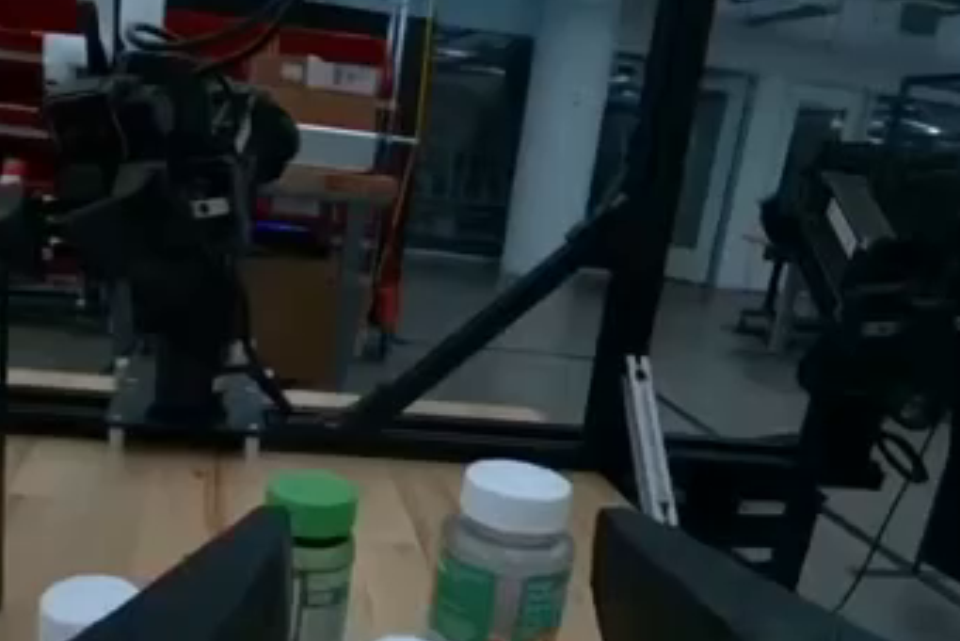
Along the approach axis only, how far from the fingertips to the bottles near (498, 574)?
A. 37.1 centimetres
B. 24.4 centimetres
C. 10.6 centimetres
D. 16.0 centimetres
B.
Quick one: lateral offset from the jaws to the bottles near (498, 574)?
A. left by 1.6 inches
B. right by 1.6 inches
B.
